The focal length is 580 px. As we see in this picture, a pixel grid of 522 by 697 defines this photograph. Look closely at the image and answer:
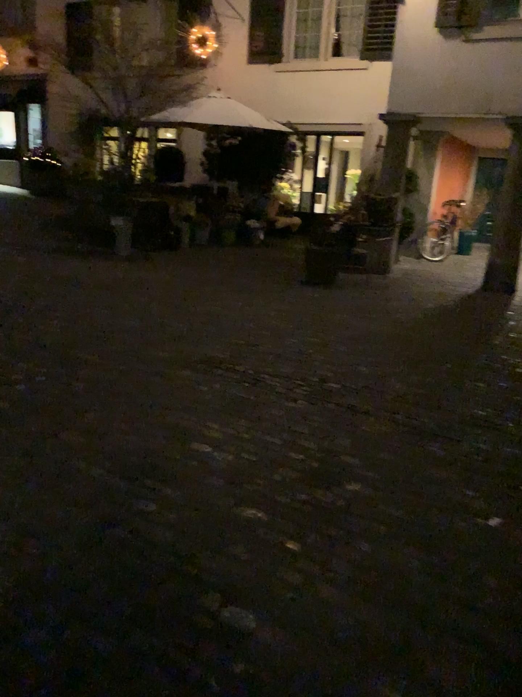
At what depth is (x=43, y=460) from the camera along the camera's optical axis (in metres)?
2.51

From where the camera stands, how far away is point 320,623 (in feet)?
5.78

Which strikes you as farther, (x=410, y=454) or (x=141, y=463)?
(x=410, y=454)

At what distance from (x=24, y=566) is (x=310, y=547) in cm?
98

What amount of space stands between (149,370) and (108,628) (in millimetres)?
2185

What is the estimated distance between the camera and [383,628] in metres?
1.76

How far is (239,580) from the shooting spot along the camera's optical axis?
192 cm

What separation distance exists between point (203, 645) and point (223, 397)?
186 centimetres

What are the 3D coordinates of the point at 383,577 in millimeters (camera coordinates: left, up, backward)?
(-426, -815, -1992)

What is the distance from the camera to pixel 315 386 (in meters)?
3.77

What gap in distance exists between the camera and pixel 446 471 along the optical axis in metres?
2.85

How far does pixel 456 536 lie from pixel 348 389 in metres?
1.59

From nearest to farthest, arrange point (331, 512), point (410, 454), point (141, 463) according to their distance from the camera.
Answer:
1. point (331, 512)
2. point (141, 463)
3. point (410, 454)

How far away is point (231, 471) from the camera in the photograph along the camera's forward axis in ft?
8.62

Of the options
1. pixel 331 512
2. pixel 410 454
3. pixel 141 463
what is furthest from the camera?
pixel 410 454

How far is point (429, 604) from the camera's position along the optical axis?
1.86 meters

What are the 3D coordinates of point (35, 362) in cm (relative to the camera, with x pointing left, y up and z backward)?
(141, -13, -363)

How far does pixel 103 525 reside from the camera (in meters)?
2.12

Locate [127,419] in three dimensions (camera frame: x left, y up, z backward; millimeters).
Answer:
(690, -409, -3012)

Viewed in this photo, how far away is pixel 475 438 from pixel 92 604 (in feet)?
7.60

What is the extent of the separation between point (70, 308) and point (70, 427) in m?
2.30

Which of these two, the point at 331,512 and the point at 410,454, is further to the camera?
the point at 410,454
